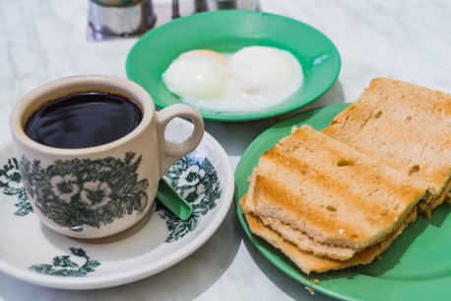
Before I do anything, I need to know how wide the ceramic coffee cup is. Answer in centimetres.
8.5 cm.
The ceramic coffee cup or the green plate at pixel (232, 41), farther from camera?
The green plate.
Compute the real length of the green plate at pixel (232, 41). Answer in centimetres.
16.1 cm.
